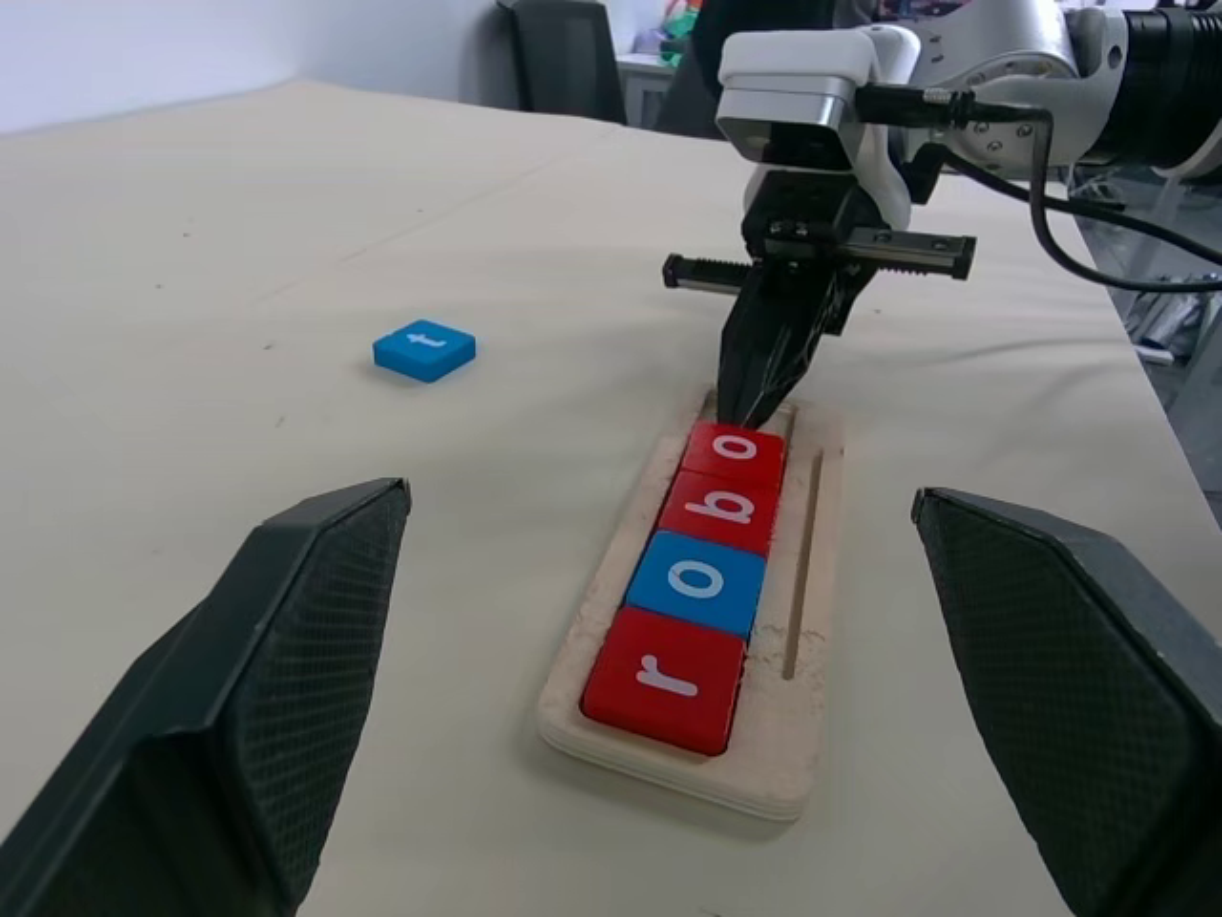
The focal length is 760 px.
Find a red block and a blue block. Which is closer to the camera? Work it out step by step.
Red block: at (663, 679), depth ≈ 17.2 cm
Blue block: at (422, 352), depth ≈ 31.0 cm
Comparison: 17.2 < 31.0
Closer to the camera: red block
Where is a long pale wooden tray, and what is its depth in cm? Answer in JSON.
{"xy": [766, 772], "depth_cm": 16.3}
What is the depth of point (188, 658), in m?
0.06
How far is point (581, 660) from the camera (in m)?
0.18
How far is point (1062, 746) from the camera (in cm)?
7.0
